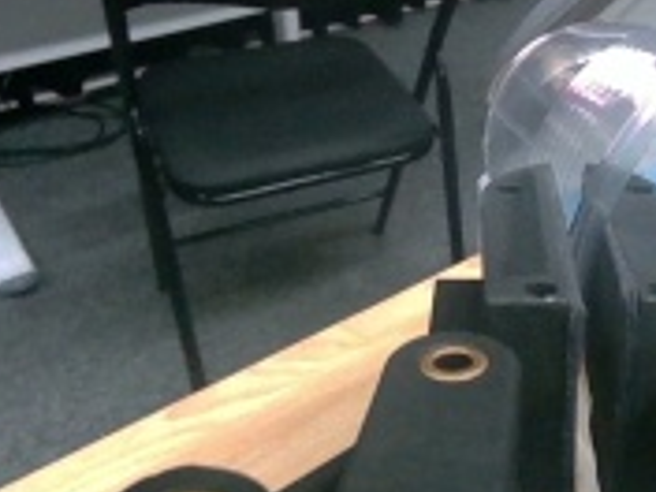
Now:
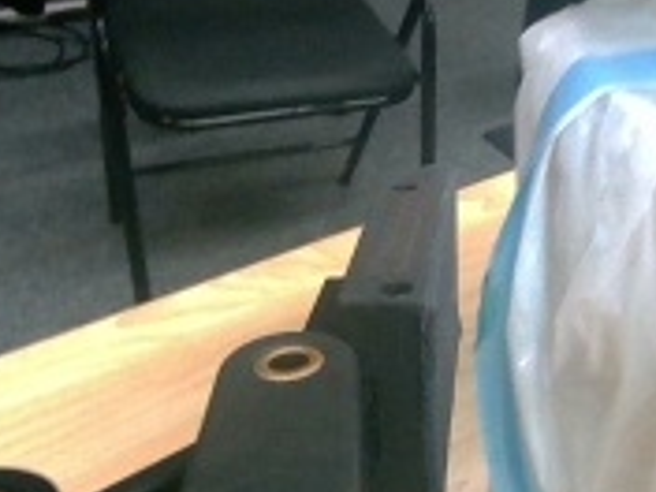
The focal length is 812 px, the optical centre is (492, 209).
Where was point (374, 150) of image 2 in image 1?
[404, 198]
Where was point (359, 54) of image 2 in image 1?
[379, 115]
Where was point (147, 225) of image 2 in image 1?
[192, 291]
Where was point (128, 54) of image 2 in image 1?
[163, 137]
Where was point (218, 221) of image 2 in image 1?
[260, 281]
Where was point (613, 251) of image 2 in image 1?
hidden
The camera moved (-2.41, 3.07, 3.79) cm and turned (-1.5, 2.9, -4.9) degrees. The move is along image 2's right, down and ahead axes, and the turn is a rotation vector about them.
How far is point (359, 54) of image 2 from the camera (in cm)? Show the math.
Same point in image 1: (379, 115)
Lens distortion: small
Corrected for the turn = (379, 115) rotated by (1.5, -2.9, 4.9) degrees = (346, 81)
Shift in y = 81 − 54 = 27 px
Pixels from centre = 81 − 209 = -128 px
Depth = (focal length × move down − pixels from centre × move ahead) ÷ shift = (812 × 3.07 − (-128) × 3.79) ÷ 27 = (2492.84 − (-485.12)) ÷ 27 = 2977.96 ÷ 27 = 110.3 cm
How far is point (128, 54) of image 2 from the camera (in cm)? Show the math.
Same point in image 1: (163, 137)
Lens distortion: small
Corrected for the turn = (163, 137) rotated by (1.5, -2.9, 4.9) degrees = (122, 83)
Shift in y = 83 − 54 = 29 px
Pixels from centre = 83 − 209 = -126 px
Depth = (focal length × move down − pixels from centre × move ahead) ÷ shift = (812 × 3.07 − (-126) × 3.79) ÷ 29 = (2492.84 − (-477.54)) ÷ 29 = 2970.38 ÷ 29 = 102.4 cm
